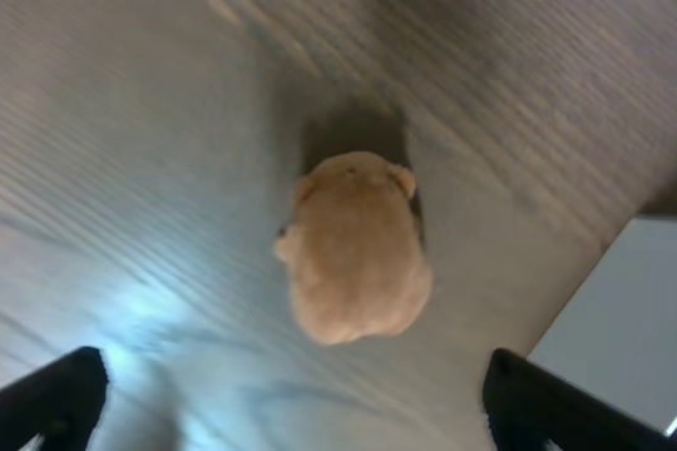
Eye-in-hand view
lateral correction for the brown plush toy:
3.0 centimetres to the right
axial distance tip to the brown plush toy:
10.4 centimetres
